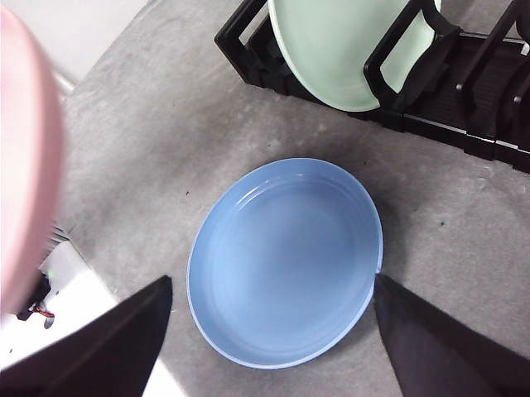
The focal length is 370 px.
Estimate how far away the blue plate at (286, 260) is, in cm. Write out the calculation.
Real span ≈ 19.6 cm
Opposite edges: (230, 359), (340, 168)
Span in the image = √((340 − 230)² + (359 − 168)²) = 220 px
Distance from the camera = focal length × real span / span in the image = 370 × 19.6 / 220 = 33.0 cm
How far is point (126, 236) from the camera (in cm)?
49.1
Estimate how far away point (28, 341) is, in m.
0.48
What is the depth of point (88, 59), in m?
1.43
